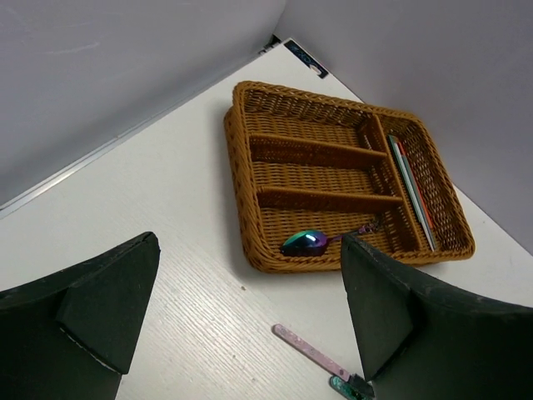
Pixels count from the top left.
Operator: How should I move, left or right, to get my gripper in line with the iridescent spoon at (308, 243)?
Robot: Right
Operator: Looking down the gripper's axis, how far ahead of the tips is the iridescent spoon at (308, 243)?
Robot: 15.9 cm
